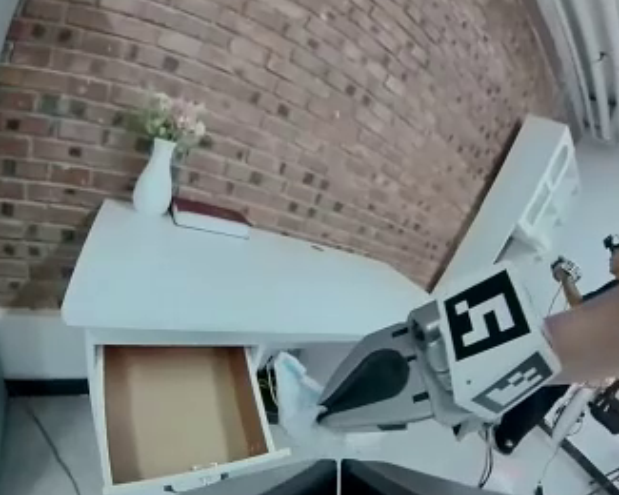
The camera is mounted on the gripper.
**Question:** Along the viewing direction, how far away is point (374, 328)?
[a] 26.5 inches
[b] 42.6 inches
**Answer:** a

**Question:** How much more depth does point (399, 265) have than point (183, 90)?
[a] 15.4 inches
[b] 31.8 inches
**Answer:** b

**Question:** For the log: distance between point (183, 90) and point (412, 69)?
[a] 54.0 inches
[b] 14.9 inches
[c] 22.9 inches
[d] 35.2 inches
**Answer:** d

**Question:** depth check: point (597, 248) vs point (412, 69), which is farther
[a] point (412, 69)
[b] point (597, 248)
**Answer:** b

